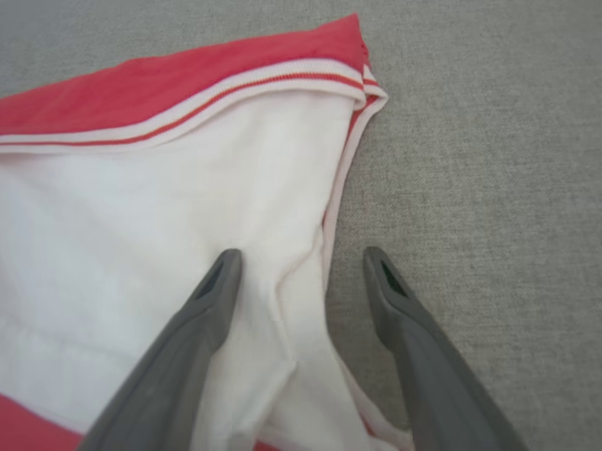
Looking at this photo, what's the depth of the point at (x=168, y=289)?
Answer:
10.4 cm
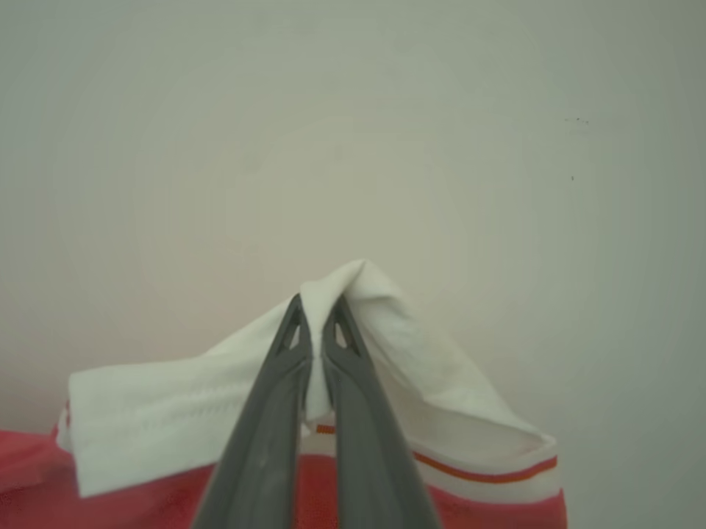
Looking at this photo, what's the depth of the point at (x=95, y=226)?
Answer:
20.3 cm
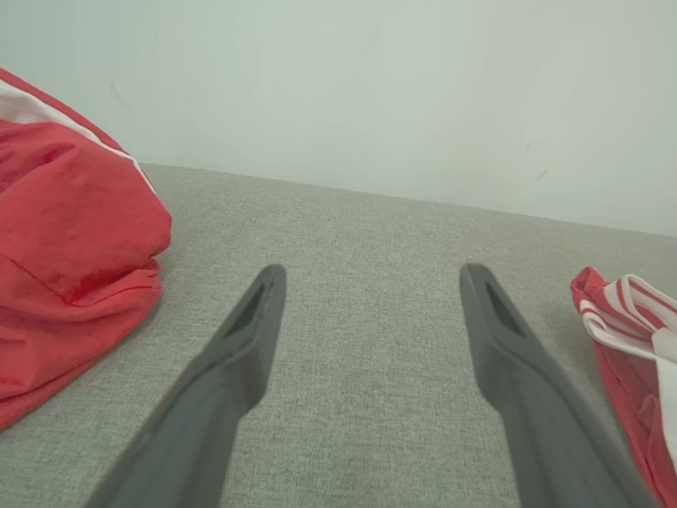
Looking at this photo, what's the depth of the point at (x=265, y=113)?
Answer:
57.4 cm
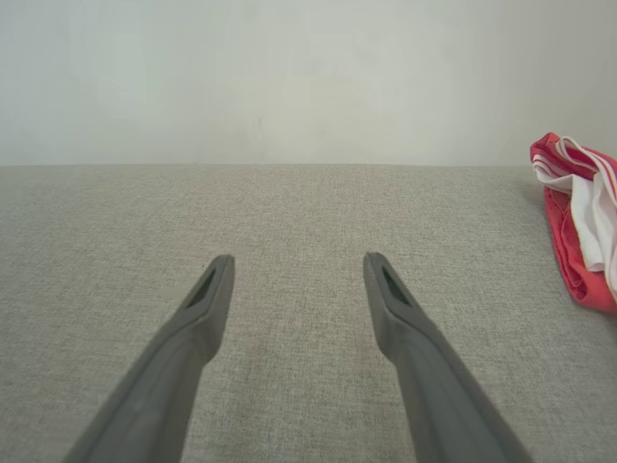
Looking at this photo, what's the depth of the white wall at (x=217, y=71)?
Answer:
45.0 cm
